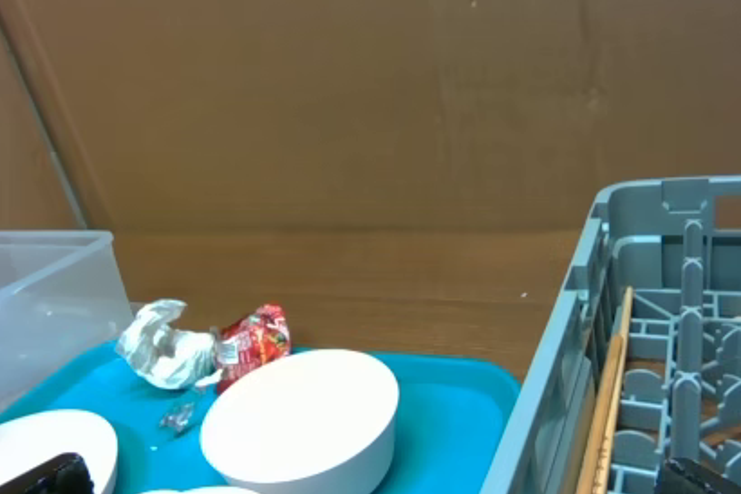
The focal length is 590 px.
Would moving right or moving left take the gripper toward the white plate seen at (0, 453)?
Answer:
left
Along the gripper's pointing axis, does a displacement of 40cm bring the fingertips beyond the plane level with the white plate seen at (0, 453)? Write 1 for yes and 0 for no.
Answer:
1
